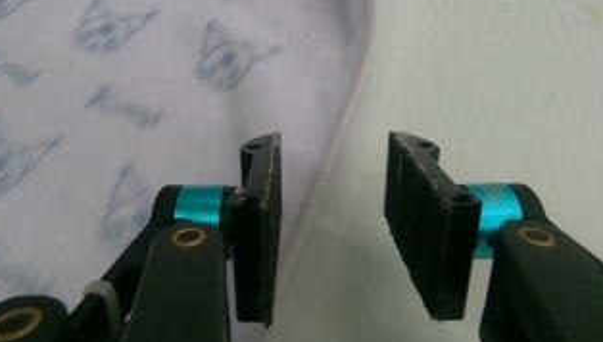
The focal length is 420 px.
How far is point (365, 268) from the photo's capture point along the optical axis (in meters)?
0.12

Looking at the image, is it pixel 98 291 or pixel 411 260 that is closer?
pixel 98 291

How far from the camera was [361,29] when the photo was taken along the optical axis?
15.1 centimetres

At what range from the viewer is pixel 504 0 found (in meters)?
0.15

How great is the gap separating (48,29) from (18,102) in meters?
0.03

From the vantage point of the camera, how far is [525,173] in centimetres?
12.5

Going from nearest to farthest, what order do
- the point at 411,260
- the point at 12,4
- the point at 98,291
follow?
the point at 98,291
the point at 411,260
the point at 12,4

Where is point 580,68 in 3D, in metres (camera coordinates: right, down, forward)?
(0.094, -0.035, 0.141)

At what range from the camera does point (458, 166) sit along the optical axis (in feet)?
0.42

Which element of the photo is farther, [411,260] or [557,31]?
[557,31]

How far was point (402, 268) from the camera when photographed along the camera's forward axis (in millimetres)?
115

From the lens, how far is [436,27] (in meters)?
0.15

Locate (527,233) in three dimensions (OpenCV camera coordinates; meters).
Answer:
(0.037, 0.010, 0.070)

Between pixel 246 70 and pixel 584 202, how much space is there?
0.368ft

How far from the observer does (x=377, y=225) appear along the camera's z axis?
0.393ft

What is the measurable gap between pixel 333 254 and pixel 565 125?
3.32 inches

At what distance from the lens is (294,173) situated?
0.418ft

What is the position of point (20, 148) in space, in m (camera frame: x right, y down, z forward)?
(-0.092, -0.007, 0.134)

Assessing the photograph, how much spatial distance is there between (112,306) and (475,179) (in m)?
0.10

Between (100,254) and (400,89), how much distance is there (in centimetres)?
10.6

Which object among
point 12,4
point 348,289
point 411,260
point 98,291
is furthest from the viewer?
point 12,4

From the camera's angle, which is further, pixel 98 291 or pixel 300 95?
pixel 300 95

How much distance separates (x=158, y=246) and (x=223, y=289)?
15 millimetres
